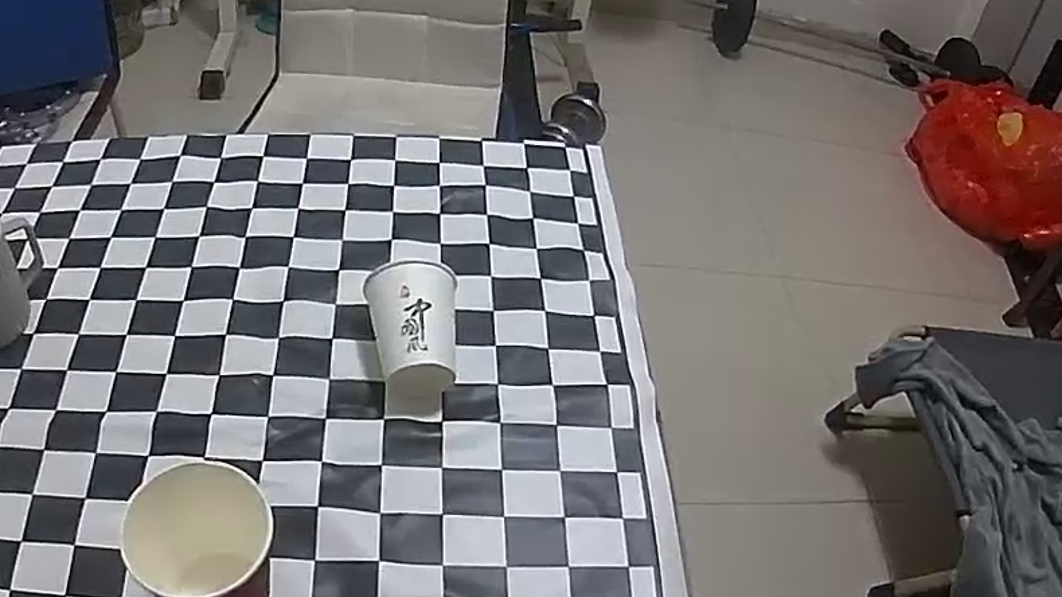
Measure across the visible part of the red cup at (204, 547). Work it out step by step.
True span ~ 9.0 cm
Opposite edges: (121, 543), (270, 551)
Span in pixels = sqrt((270 - 121)**2 + (551 - 543)**2) = 149 px
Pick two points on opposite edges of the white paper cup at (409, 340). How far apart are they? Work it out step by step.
True span ~ 12.3 cm
Opposite edges: (409, 260), (409, 414)
Span in pixels = 414 - 260 = 154 px
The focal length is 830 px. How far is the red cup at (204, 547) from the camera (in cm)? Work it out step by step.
Distance = focal length * true span / span in pixels = 830 * 9.0 / 149 = 50.1 cm
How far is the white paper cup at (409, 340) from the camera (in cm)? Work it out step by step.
Distance = focal length * true span / span in pixels = 830 * 12.3 / 154 = 66.3 cm
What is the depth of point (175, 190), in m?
0.80
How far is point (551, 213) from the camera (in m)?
0.80
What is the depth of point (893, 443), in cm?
159.3
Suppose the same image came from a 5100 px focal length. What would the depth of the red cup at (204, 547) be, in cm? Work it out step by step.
Distance = focal length * true span / span in pixels = 5100 * 9.0 / 149 = 308.1 cm
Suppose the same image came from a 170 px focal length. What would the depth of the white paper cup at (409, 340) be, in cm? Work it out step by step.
Distance = focal length * true span / span in pixels = 170 * 12.3 / 154 = 13.6 cm
